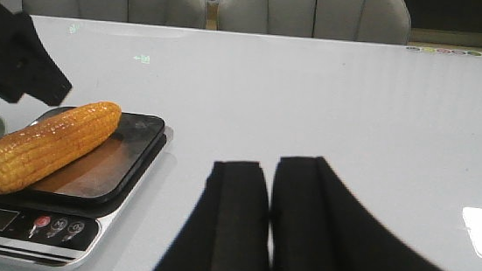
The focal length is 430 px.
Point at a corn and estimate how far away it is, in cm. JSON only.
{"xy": [31, 153], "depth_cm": 35.0}
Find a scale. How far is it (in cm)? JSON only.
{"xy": [48, 224], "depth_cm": 33.9}
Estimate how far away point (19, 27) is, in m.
0.329
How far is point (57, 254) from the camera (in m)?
0.312
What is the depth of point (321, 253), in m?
0.081
